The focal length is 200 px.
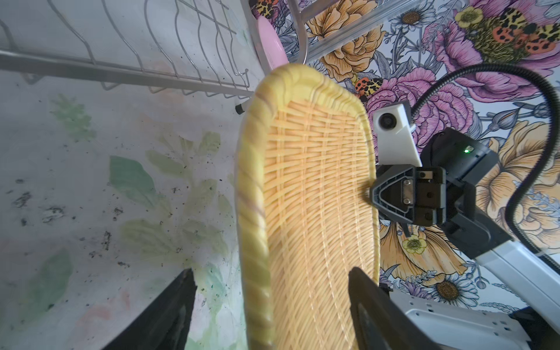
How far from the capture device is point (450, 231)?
0.925 ft

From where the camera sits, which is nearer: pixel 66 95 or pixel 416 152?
pixel 66 95

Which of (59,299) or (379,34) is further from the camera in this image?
(379,34)

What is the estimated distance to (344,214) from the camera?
0.652 ft

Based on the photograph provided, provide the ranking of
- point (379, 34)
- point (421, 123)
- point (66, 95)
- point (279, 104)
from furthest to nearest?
point (379, 34), point (421, 123), point (66, 95), point (279, 104)

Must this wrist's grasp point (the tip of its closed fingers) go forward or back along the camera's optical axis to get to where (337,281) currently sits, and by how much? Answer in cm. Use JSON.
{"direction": "forward", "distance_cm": 8.4}

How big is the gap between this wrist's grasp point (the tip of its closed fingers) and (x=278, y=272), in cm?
2.5

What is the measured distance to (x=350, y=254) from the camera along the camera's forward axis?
0.201m

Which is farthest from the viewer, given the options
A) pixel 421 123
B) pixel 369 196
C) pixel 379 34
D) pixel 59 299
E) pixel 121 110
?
pixel 379 34

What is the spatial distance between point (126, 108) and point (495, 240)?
48.3cm

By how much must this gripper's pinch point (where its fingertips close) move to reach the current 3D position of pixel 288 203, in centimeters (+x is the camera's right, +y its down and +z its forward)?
(1.0, -3.0, 3.5)

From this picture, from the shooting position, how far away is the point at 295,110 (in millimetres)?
119

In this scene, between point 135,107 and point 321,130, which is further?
point 135,107

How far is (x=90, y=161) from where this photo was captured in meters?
0.156

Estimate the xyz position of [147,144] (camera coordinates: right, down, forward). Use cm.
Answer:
(-12.7, -2.2, 20.0)

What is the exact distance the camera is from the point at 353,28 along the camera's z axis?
0.728 metres

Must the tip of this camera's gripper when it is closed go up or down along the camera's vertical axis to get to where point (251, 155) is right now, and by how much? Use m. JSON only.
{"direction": "up", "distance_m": 0.056}

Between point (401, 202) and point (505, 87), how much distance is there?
25.41 inches

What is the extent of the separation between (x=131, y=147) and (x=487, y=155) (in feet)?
1.378

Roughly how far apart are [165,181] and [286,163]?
0.147 m

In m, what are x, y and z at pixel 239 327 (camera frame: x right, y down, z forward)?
(-0.042, 0.184, 0.244)

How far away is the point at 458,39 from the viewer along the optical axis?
0.605m

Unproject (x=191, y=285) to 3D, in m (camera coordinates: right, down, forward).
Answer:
(-0.037, 0.050, 0.089)

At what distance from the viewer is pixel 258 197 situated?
79 mm

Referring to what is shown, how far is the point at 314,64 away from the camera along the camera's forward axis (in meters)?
0.822

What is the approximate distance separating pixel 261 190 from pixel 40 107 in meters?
0.176

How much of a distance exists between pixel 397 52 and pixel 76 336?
922 millimetres
